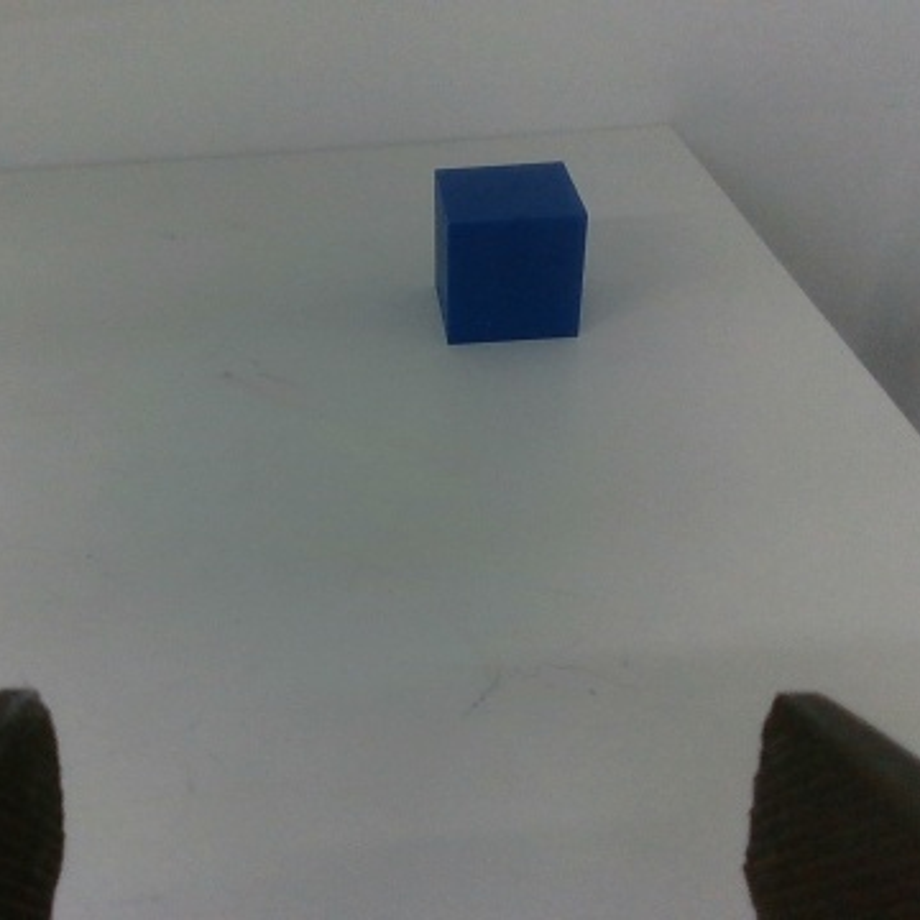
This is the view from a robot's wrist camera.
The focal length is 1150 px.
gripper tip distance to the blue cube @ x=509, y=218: 13.0 inches
